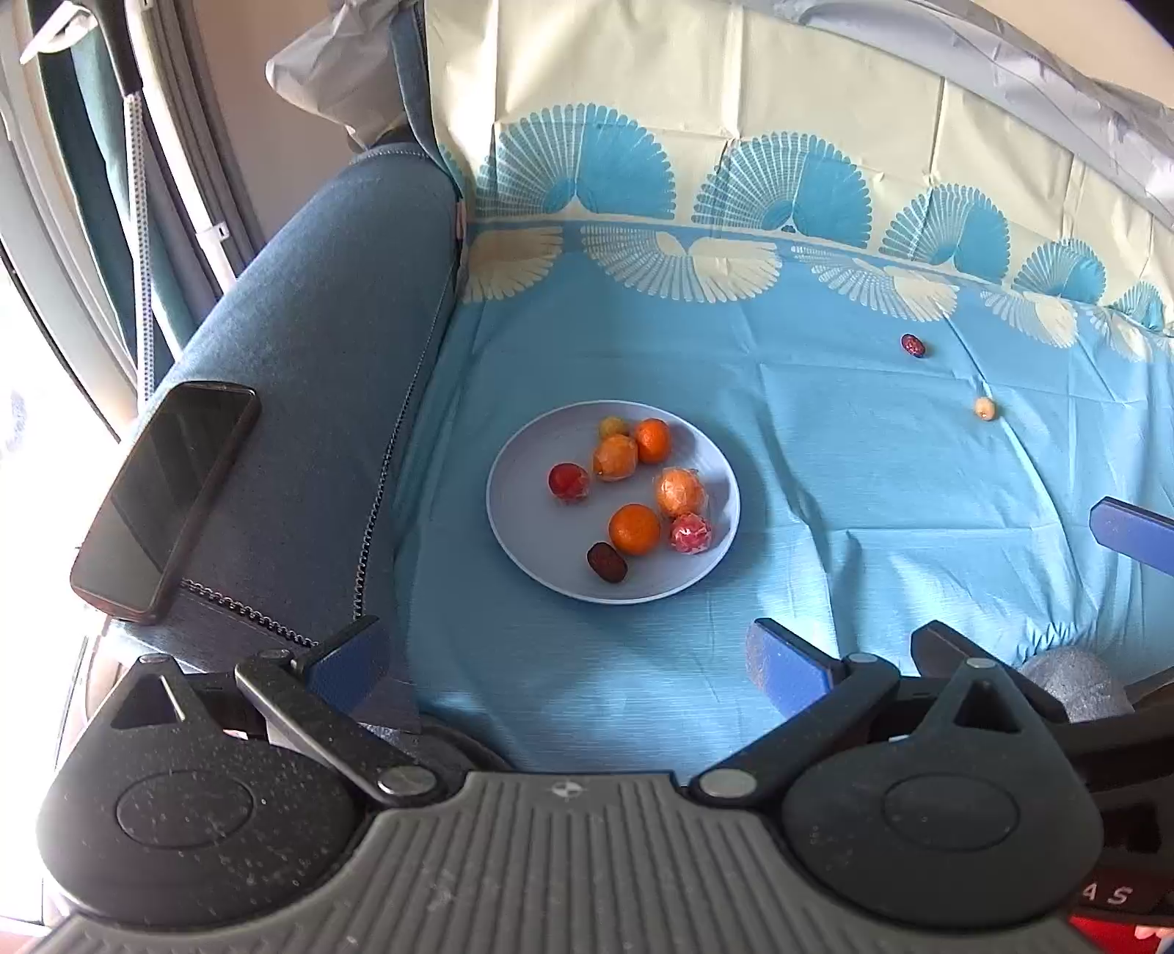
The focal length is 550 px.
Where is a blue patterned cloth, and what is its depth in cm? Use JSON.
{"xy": [890, 511], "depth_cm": 42.4}
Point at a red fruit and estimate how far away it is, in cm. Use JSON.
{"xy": [569, 481], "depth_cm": 42.1}
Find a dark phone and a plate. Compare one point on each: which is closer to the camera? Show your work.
Dark phone: pixel (144, 528), depth ≈ 23.1 cm
Plate: pixel (548, 534), depth ≈ 41.0 cm
Comparison: 23.1 < 41.0
Answer: dark phone
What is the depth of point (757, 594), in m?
0.384
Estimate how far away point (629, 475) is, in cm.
44.6
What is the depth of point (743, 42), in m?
0.487
